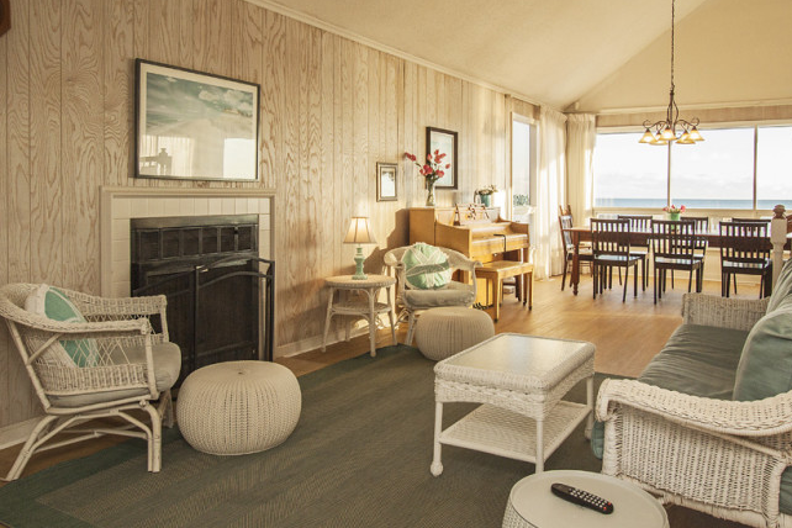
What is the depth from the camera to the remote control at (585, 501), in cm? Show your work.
Edge pixels: (550, 486), (614, 510)
True size across the view ~ 16.6 cm
Apparent size = sqrt((614 - 550)**2 + (510 - 486)**2) = 68 px
Focal length ~ 620 px
Distance = focal length * true size / apparent size = 620 * 16.6 / 68 = 151.4 cm
